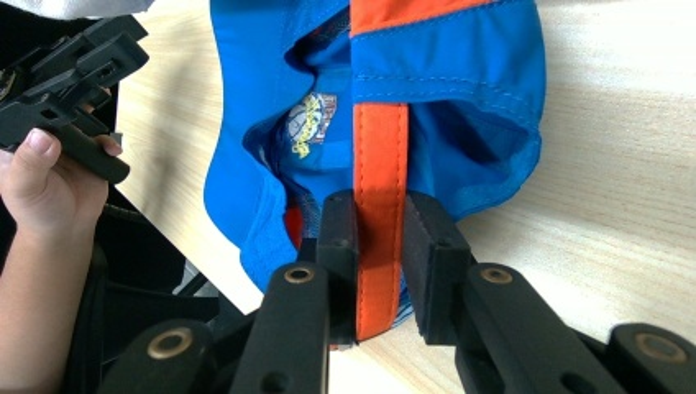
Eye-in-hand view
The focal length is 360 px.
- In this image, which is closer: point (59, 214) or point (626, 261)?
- Point (626, 261).
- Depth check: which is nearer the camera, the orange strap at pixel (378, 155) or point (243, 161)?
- The orange strap at pixel (378, 155).
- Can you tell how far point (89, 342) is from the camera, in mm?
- 394 mm.
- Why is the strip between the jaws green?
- It's orange, not green.
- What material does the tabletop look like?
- wood
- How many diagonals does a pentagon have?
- Five diagonals
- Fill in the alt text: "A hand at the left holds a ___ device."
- black
